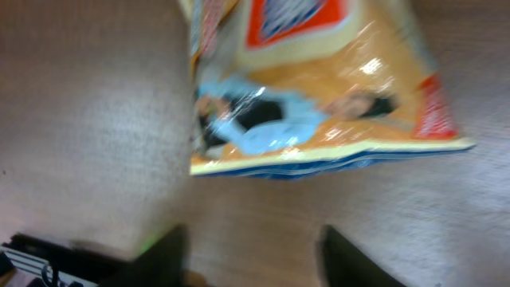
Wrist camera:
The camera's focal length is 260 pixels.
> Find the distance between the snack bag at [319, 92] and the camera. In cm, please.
9.2
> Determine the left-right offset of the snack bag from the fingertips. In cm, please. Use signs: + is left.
-2.4
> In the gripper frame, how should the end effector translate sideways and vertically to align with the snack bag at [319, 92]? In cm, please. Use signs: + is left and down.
-2.4, -4.9
